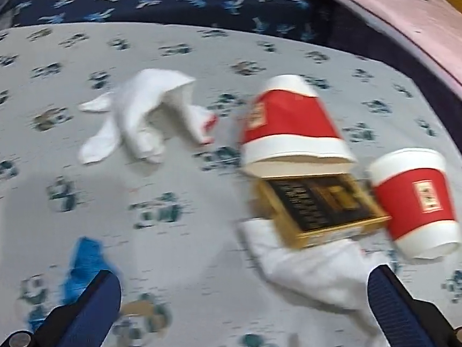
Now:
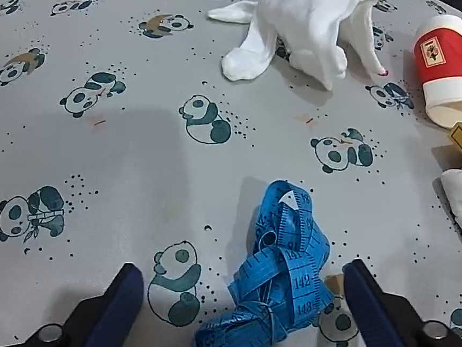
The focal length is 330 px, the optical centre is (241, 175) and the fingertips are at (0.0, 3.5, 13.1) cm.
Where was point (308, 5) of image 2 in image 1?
[127, 102]
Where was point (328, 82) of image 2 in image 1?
[151, 158]
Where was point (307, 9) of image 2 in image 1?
[126, 105]
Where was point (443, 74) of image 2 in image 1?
[261, 135]
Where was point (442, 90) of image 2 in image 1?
[259, 149]
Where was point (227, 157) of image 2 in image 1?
[70, 222]
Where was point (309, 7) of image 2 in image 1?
[127, 103]
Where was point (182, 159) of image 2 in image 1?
[43, 223]
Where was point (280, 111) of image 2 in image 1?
[114, 184]
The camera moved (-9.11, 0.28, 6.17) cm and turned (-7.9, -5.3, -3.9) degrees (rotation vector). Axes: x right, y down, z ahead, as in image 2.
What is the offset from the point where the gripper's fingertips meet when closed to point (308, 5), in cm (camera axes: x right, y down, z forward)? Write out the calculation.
In image 1: (127, 102)
Lens distortion: too large to triangulate
Estimated depth ~ 15.5 cm
Right of the camera ~ 3.5 cm
Down from the camera ~ -8.9 cm
From the fingertips = (right, down, depth) - fingertips = (3.5, -8.9, 15.5) - (0.0, 3.5, 13.1) = (3.5, -12.4, 2.4) cm
If I closed now, would that point be between the fingertips? no
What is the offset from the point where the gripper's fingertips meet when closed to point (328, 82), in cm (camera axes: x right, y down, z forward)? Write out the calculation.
In image 1: (151, 158)
Lens distortion: small
Without the rotation = (151, 158) rotated by (7.9, 5.3, 3.9) degrees = (185, 108)
Parallax in x = 185 - 328 = -143 px
Pixels from centre = 185 - 241 = -56 px
Depth = (focal length * move right - pixels from centre * move ahead) / parallax = (330 * (-9.11) - (-56) * 6.17) / (-143) = (-3006.3 - (-345.52)) / (-143) = -2660.78 / (-143) = 18.6 cm
Right of the camera ~ 5.2 cm
Down from the camera ~ -5.5 cm
From the fingertips = (right, down, depth) - fingertips = (5.2, -5.5, 18.6) - (0.0, 3.5, 13.1) = (5.2, -9.0, 5.5) cm
If I closed now, would that point be between the fingertips? no
